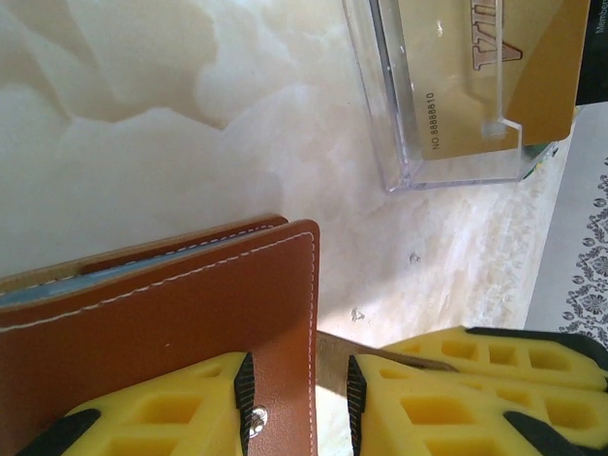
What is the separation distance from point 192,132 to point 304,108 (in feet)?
0.129

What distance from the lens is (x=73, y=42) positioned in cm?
6.6

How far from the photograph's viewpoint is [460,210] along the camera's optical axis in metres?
0.239

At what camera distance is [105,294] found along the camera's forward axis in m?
0.068

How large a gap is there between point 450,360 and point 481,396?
4.6 cm

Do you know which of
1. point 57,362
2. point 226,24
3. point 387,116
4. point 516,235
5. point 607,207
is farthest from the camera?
point 607,207

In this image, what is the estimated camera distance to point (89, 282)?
0.074 metres

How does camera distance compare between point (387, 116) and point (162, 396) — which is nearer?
point (162, 396)

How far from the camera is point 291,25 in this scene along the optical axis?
10.3 centimetres

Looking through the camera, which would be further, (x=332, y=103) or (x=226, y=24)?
(x=332, y=103)

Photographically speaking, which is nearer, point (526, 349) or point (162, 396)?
point (162, 396)

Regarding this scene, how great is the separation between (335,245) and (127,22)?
9.6 centimetres

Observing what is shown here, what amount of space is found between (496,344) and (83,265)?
116 millimetres

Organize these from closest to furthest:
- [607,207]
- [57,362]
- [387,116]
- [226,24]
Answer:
[57,362]
[226,24]
[387,116]
[607,207]

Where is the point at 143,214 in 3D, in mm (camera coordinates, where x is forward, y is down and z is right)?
(83, -3, -35)

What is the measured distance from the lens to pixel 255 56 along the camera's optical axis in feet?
0.317

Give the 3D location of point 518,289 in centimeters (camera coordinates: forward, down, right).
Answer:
(45.3, 7.4, 25.5)

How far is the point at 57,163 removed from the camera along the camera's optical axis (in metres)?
0.069

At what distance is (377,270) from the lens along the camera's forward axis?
0.564ft

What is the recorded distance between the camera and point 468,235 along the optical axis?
0.260 meters

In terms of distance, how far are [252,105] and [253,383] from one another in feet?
0.233

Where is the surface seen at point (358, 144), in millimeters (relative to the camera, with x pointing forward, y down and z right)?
(139, -30, 20)

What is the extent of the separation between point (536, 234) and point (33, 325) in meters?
0.517
